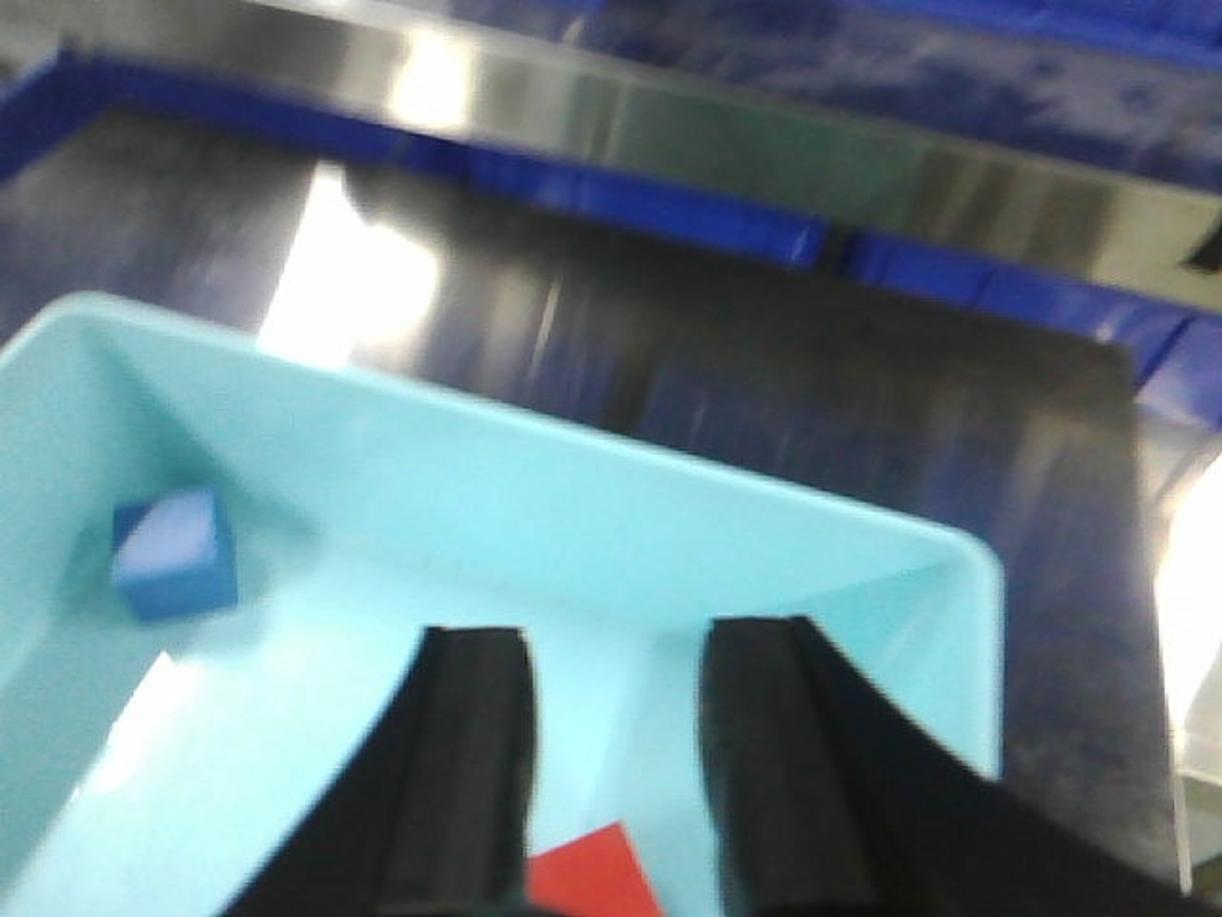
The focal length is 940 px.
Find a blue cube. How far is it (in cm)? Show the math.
Location: (172, 568)
Endpoints: (161, 497), (181, 614)
Apparent span = √((181 - 161)² + (614 - 497)²) = 119 px
True span ≈ 4.5 cm
Distance = focal length · true span / apparent span = 940 · 4.5 / 119 = 35.5 cm
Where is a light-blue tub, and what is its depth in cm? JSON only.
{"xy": [396, 507], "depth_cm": 35.8}
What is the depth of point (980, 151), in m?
0.447
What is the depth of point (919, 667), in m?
0.297
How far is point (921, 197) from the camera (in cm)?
45.8
